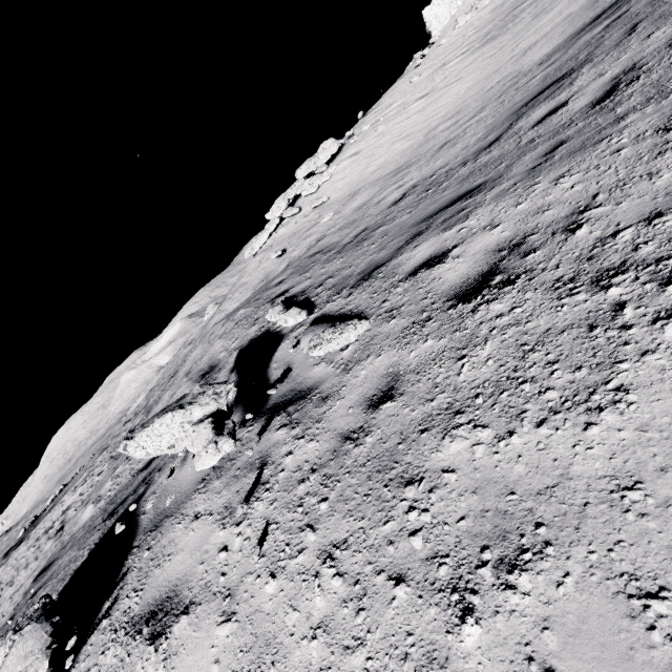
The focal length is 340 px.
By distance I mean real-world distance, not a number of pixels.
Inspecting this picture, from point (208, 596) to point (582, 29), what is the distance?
1376 cm

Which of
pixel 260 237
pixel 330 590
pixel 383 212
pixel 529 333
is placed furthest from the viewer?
pixel 260 237

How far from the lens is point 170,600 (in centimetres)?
253

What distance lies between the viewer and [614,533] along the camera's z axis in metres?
1.30

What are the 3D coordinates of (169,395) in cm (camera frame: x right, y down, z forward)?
(-561, 200, 1132)

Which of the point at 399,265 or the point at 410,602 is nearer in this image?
the point at 410,602

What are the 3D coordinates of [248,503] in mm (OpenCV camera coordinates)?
(-733, 1400, 2809)

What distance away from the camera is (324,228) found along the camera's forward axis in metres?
11.0

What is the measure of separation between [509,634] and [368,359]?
2.26m

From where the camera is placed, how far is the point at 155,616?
2490mm

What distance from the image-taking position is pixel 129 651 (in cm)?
240

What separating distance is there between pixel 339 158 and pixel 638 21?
44.0 ft

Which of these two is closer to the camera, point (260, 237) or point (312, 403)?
point (312, 403)

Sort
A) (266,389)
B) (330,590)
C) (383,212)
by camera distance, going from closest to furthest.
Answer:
(330,590) → (266,389) → (383,212)

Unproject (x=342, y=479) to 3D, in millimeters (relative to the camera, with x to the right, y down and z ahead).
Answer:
(48, 1007, 2361)

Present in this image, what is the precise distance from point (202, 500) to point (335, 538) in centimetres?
184

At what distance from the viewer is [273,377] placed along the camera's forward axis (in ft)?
14.5

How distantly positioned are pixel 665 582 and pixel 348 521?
56.6 inches

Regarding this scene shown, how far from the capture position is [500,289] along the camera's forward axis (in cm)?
286

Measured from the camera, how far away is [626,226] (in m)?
2.47

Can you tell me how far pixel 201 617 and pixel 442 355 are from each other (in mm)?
2487

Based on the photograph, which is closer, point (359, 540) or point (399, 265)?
point (359, 540)

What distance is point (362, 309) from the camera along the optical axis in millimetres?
4289
